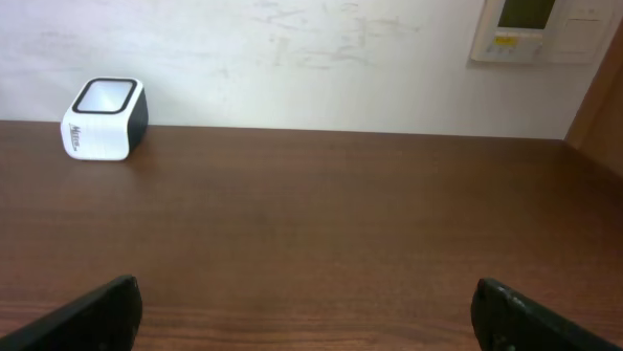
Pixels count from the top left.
Query: Please determine how far apart point [203, 134] and point [293, 280] are. [m] No need to be exact.
Result: approx. 0.36 m
Query: Please report the distance between the lens and point [203, 134]. [m] No need to be exact.
Result: approx. 0.58 m
Query: Point [293, 280] is how far from the camera, in m? No need to be exact.
Result: approx. 0.32 m
Query: If I'm looking through this camera, how far away is point [8, 21], in m? No need to be exact.
Result: approx. 0.51 m
Query: Report the depth value at point [41, 225]. [m] No need to be exact.
Result: approx. 0.36 m
Query: How far is point [540, 281] from me, looking through this camera, in m? No need to be exact.
Result: approx. 0.34 m
Query: is point [414, 207] closer than 0.2 m to the camera
Return a boolean.
Result: false
